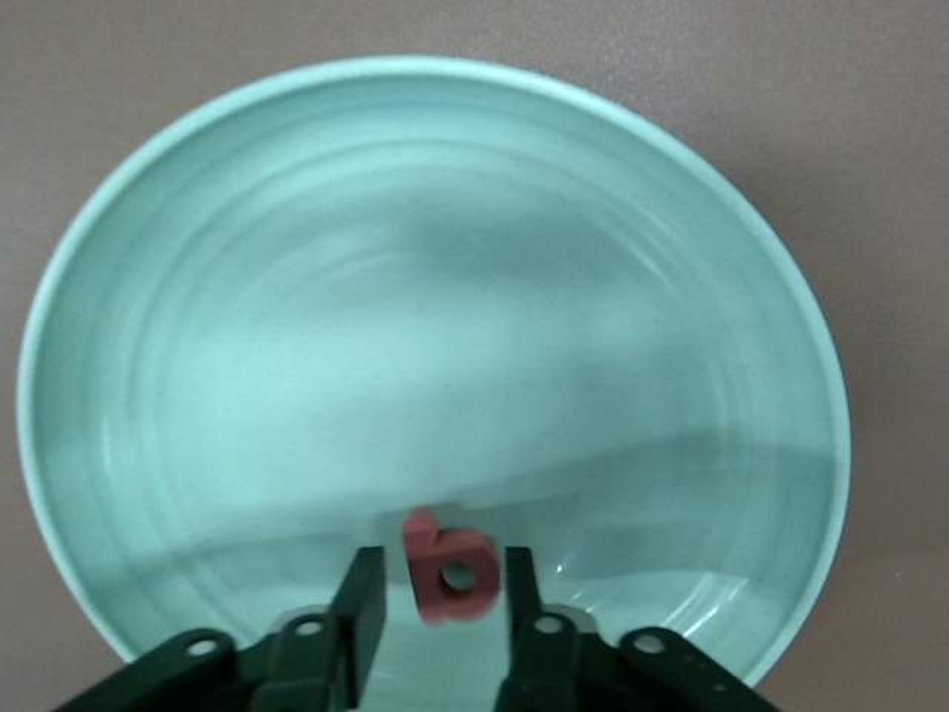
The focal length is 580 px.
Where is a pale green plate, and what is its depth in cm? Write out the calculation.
Pixel: (180, 238)
Endpoints: (18, 384), (842, 384)
Apparent size = 842 - 18 = 824 px
True size ~ 18.5 cm
Depth = focal length * true size / apparent size = 580 * 18.5 / 824 = 13.0 cm
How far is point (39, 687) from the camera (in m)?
0.194
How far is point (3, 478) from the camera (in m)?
0.169
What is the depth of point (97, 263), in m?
0.128
